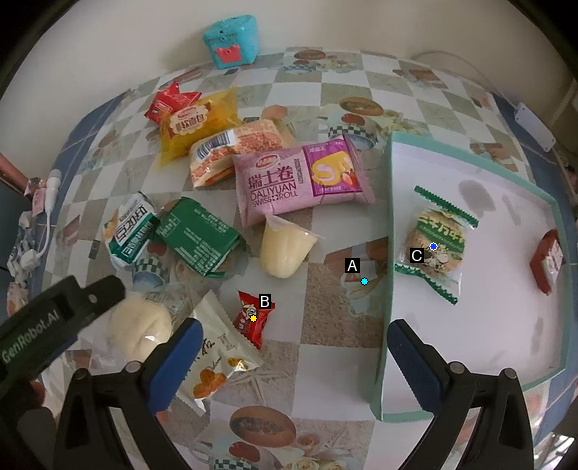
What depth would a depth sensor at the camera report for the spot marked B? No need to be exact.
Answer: around 147 millimetres
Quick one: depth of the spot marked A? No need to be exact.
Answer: around 163 millimetres
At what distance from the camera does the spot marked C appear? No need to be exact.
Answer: around 141 millimetres
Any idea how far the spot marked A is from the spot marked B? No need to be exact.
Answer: around 87 millimetres
